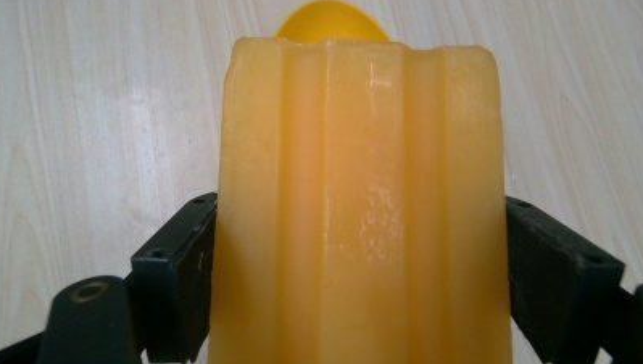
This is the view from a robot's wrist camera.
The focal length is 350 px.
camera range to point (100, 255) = 8.0 inches
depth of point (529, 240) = 3.0 inches
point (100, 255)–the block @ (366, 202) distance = 7.5 inches
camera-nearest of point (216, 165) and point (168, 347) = point (168, 347)
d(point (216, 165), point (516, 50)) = 8.7 inches
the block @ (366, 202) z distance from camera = 3.1 inches
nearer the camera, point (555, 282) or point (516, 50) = point (555, 282)
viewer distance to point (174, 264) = 2.5 inches
